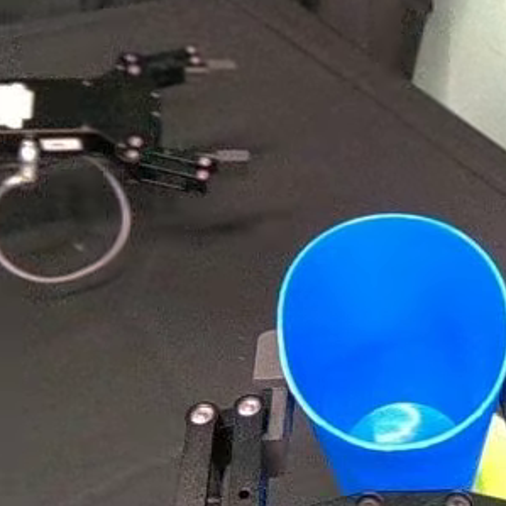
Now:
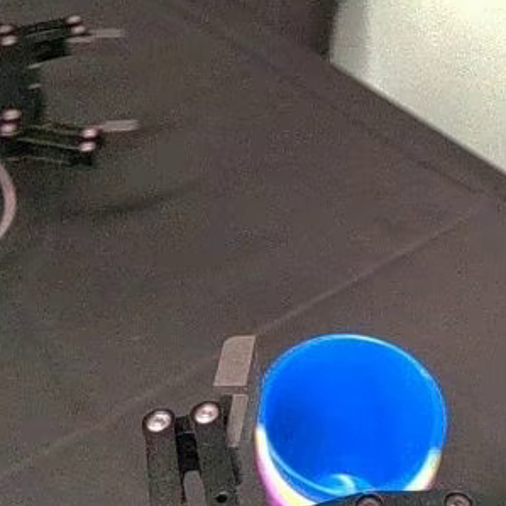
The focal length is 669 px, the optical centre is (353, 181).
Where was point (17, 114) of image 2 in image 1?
[141, 141]
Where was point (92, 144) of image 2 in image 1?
[205, 172]
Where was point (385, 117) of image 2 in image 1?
[473, 149]
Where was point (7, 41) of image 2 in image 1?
[133, 70]
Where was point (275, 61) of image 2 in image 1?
[365, 86]
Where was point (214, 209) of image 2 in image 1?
[308, 234]
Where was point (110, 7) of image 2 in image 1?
[209, 24]
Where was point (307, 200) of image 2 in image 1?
hidden
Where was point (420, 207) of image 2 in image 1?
out of view
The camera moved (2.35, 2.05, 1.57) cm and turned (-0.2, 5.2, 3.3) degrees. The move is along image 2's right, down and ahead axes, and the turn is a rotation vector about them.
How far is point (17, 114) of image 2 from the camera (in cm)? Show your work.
Same point in image 1: (141, 141)
Lens distortion: small
Without the rotation = (141, 141) rotated by (0.2, -5.2, -3.3) degrees = (70, 152)
Disparity in x = 70 − 17 = 53 px
Pixels from centre = 70 − 353 = -283 px
Depth = (focal length × move right − pixels from centre × move ahead) ÷ disparity = (669 × 2.35 − (-283) × 1.57) ÷ 53 = (1572.15 − (-444.31)) ÷ 53 = 2016.46 ÷ 53 = 38.0 cm
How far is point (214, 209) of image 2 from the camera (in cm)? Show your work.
Same point in image 1: (308, 234)
Lens distortion: small
Without the rotation = (308, 234) rotated by (0.2, -5.2, -3.3) degrees = (250, 236)
Disparity in x = 250 − 214 = 36 px
Pixels from centre = 250 − 353 = -103 px
Depth = (focal length × move right − pixels from centre × move ahead) ÷ disparity = (669 × 2.35 − (-103) × 1.57) ÷ 36 = (1572.15 − (-161.71)) ÷ 36 = 1733.86 ÷ 36 = 48.2 cm
